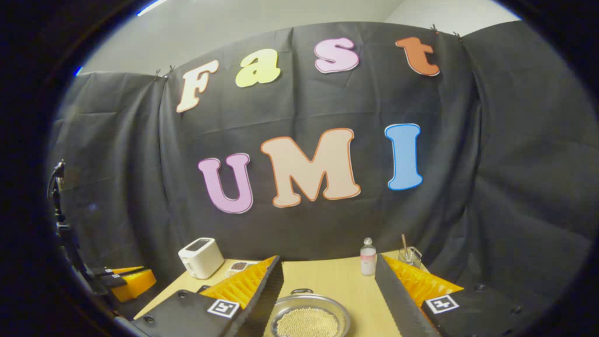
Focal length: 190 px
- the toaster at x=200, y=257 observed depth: 68.9 centimetres.
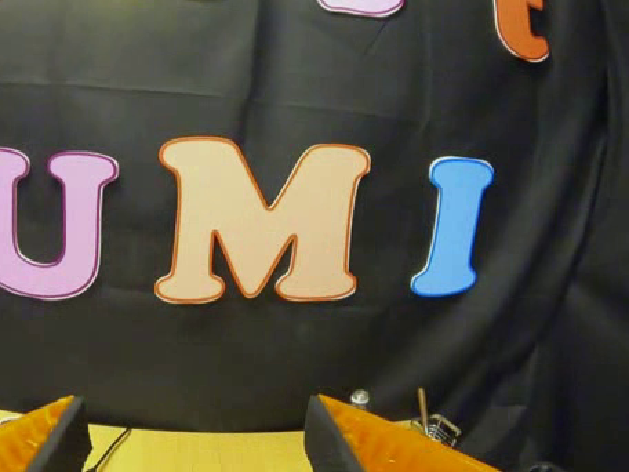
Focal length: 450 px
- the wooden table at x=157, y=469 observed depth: 62.1 centimetres.
